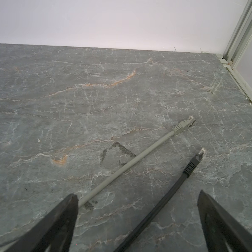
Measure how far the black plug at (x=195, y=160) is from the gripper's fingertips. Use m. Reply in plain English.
Estimated at 0.107 m.
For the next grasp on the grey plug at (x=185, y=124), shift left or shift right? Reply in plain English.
Should be right.
